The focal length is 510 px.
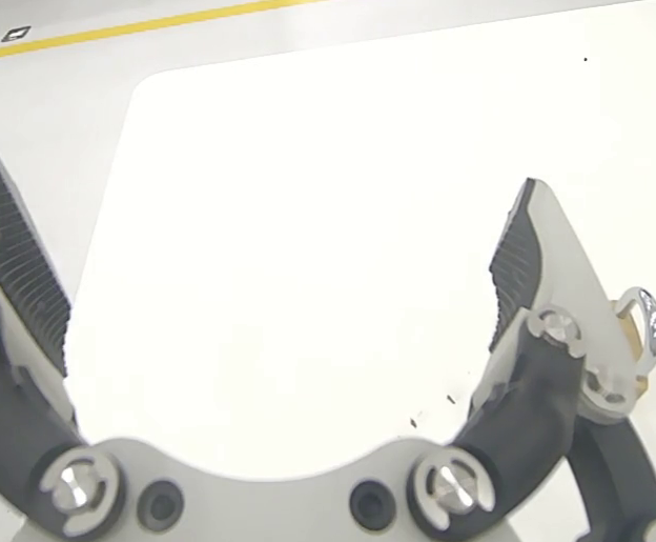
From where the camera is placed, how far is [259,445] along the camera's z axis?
0.928ft

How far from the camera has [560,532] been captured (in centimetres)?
25.2

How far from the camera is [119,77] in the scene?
1749 mm

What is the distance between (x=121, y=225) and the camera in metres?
0.368

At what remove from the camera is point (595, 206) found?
0.340 meters

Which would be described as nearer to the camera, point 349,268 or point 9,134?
point 349,268

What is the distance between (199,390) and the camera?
30.0cm

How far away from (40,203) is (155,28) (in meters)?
0.975

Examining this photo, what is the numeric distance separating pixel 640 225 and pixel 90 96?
1838 millimetres

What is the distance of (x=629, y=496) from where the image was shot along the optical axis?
86 mm

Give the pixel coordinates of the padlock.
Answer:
(648, 318)

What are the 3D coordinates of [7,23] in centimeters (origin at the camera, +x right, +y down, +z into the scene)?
(-157.6, -118.1, 212.1)

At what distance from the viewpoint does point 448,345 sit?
0.992 ft

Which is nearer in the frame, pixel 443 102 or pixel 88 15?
pixel 443 102

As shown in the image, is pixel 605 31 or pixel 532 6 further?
pixel 532 6

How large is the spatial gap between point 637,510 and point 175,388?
25.6 cm

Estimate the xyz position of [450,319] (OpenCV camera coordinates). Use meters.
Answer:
(0.070, 0.027, 0.310)

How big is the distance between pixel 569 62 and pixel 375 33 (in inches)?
59.11
